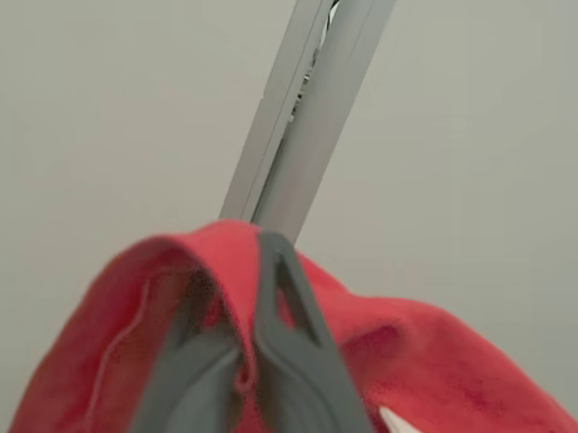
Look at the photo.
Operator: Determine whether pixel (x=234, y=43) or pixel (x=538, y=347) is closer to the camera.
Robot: Of pixel (x=538, y=347) and pixel (x=234, y=43), the one nearer the lens is pixel (x=234, y=43).
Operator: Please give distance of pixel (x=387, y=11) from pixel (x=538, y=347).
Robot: Pixel (x=387, y=11) and pixel (x=538, y=347) are 40.8 cm apart.
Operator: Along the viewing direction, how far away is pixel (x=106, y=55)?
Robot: Pixel (x=106, y=55) sits 40.1 cm from the camera.
